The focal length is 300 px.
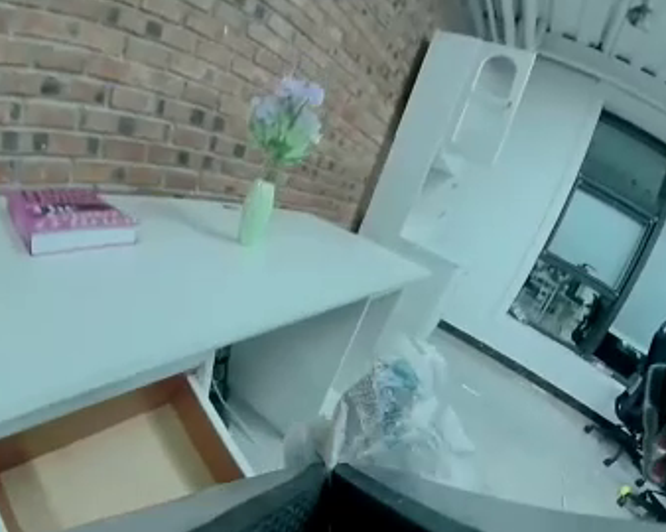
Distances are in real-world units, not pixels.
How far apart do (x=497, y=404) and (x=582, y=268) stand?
172.6 centimetres

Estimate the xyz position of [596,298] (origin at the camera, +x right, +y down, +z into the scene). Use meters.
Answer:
(2.613, 0.215, 2.415)

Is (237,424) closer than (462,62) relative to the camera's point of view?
Yes

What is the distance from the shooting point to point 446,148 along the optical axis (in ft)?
5.340

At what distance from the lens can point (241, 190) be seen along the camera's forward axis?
107.7 cm

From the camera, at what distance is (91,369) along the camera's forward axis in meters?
0.194

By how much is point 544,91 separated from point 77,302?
351.7 centimetres

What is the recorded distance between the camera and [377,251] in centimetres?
108.8

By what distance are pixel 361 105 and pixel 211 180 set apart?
0.909m

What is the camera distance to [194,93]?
30.23 inches

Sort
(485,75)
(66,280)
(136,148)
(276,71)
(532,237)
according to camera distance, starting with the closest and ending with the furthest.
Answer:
(66,280) → (136,148) → (276,71) → (485,75) → (532,237)

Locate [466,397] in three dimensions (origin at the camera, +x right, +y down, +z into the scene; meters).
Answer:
(0.948, 0.894, 1.857)

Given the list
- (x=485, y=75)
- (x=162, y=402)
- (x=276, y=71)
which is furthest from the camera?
(x=485, y=75)

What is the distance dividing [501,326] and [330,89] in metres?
2.564

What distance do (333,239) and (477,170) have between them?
2.294 meters

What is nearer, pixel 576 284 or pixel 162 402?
pixel 162 402

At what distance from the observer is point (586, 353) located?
2.432 meters

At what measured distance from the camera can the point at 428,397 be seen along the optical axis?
116 millimetres

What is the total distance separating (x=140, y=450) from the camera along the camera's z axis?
346mm

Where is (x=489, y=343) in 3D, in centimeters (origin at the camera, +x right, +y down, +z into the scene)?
(158.2, 73.8, 272.5)

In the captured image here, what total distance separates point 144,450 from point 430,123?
187.9 centimetres

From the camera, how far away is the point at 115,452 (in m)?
0.320

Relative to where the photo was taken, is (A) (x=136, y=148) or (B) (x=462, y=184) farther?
(B) (x=462, y=184)
